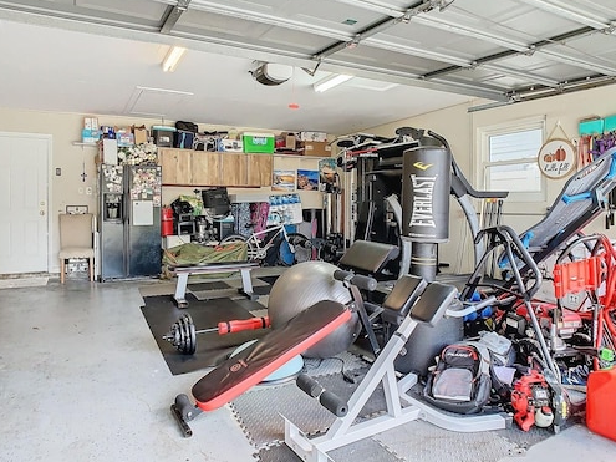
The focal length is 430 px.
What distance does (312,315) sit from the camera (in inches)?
104

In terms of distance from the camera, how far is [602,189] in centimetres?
305

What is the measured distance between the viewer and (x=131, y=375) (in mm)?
3136

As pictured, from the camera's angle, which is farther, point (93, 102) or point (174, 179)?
point (174, 179)

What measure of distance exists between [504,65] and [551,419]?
9.45 feet

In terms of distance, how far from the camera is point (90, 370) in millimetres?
3200

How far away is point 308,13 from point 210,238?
5654 mm

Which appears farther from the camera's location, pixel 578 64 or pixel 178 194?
pixel 178 194

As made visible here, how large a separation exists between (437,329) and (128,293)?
14.8 feet

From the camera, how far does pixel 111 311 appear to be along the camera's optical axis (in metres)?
4.87

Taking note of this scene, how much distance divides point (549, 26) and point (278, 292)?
275 cm

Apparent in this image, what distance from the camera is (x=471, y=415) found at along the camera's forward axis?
8.53 feet

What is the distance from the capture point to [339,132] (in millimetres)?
9122

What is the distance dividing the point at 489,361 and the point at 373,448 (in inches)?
36.0

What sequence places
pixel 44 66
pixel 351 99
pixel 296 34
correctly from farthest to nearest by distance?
pixel 351 99, pixel 44 66, pixel 296 34

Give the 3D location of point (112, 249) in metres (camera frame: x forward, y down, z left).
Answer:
(6.88, 0.30, 3.22)

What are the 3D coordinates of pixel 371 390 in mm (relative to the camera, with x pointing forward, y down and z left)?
(2252, 824, -324)

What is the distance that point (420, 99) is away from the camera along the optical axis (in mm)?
6227

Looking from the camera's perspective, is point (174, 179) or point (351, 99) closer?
point (351, 99)

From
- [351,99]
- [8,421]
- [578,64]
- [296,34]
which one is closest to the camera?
[8,421]

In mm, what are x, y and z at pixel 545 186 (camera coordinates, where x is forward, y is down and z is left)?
(5540, -569, -2984)

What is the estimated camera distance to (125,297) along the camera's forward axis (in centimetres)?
568

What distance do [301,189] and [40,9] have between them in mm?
6861
